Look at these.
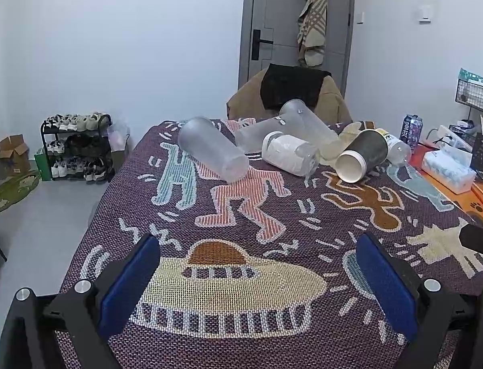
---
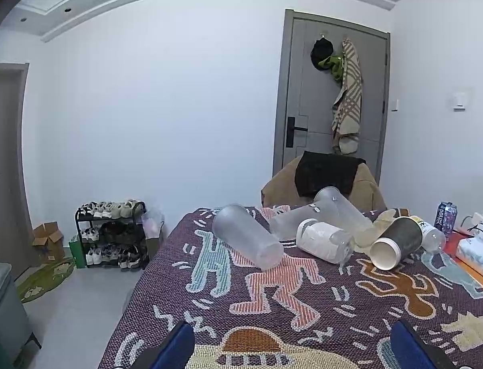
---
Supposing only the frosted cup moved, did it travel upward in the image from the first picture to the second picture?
no
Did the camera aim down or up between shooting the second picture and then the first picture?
down
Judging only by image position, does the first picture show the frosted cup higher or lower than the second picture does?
higher
